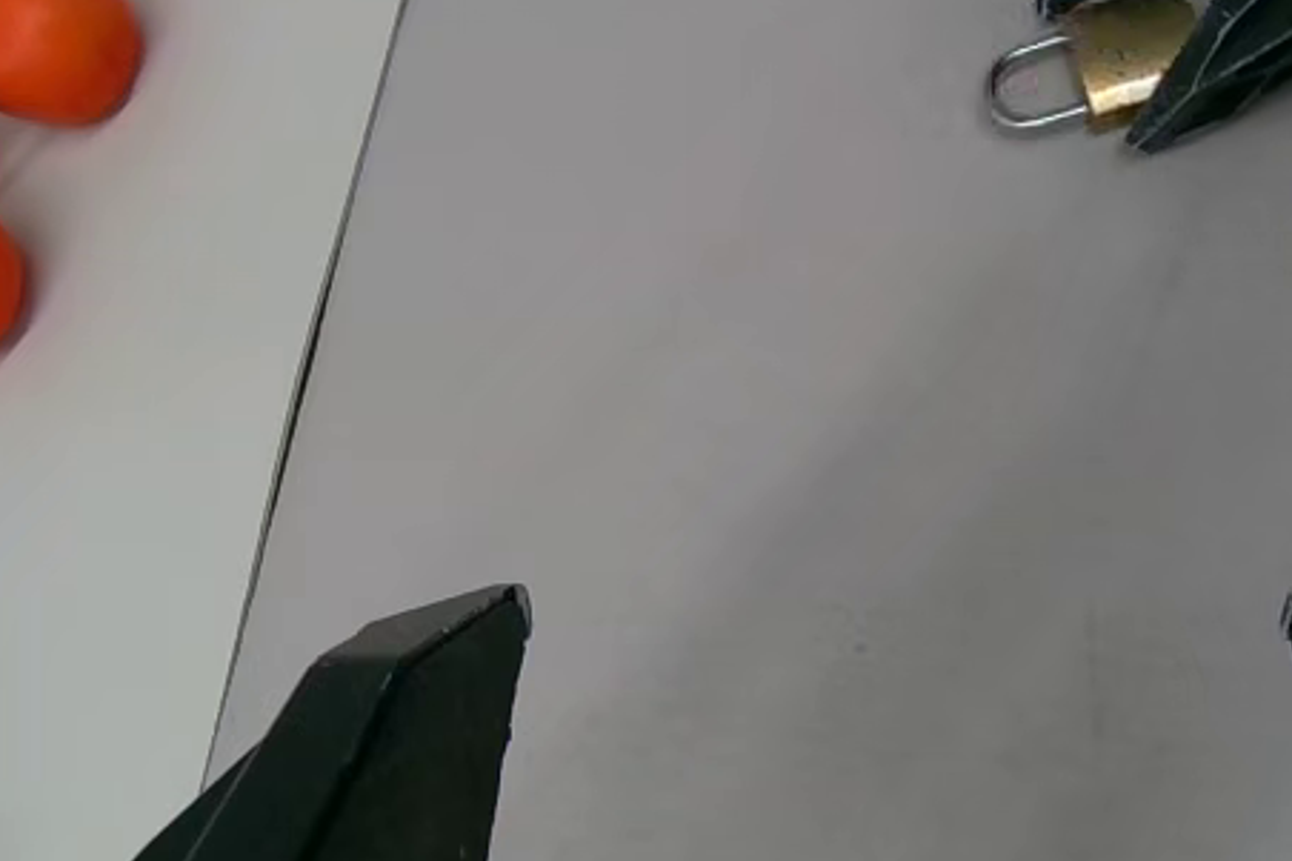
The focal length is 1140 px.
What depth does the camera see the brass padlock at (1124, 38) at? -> about 19.9 centimeters
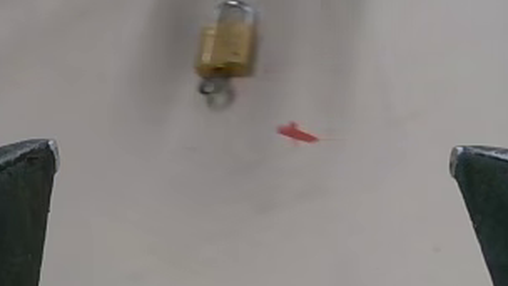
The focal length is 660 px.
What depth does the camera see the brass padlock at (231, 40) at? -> about 26.8 centimeters
